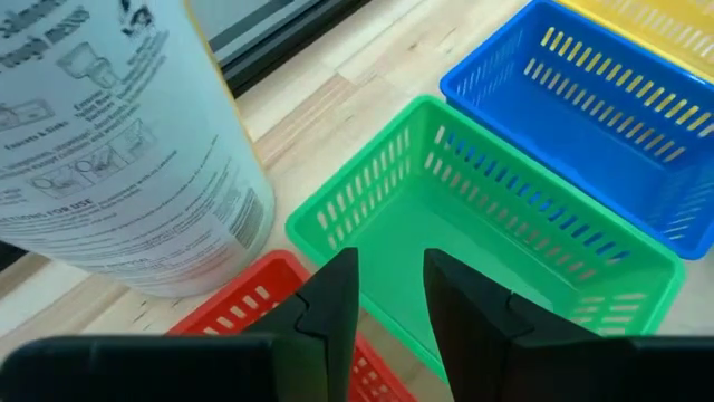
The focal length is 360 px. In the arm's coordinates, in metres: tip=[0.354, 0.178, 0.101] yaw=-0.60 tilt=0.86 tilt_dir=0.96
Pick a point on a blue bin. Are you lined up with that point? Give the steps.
Blue bin: at (604, 111)
Spot straight below the gripper: (383, 307)
Offset right in the picture ≈ 0.163 m
Offset up in the picture ≈ 0.143 m
Picture right, in the arm's axes = (cos(yaw), sin(yaw)) = (cos(-0.60), sin(-0.60)) = (0.825, -0.565)
Picture up, in the arm's axes = (-sin(yaw), cos(yaw)) = (0.565, 0.825)
Move = offset right * picture right + offset up * picture up = 0.163 * (0.825, -0.565) + 0.143 * (0.565, 0.825) = (0.215, 0.026) m
New position = tip + move = (0.354, 0.178) + (0.215, 0.026) = (0.569, 0.204) m
Distance to move = sqrt(0.215^2 + 0.026^2) = 0.217 m
Lined up (within 0.02 m)? 0.217 >= 0.02, so no
